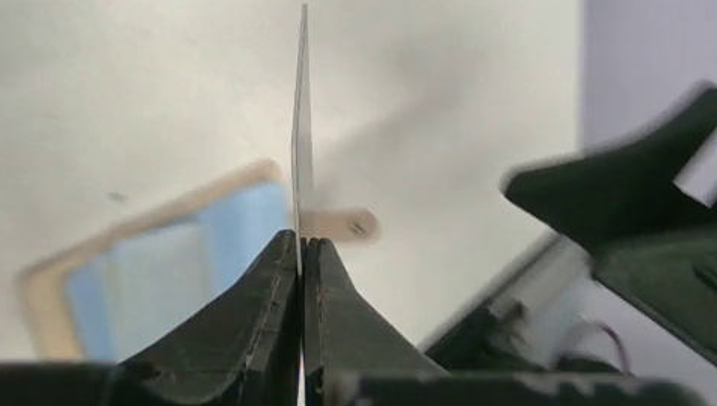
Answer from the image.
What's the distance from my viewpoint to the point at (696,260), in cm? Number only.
22.6

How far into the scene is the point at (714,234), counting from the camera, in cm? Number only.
22.5

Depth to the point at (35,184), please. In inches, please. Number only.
10.9

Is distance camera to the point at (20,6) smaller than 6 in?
no

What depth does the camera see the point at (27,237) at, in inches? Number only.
10.9

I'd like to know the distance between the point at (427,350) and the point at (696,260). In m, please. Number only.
0.369

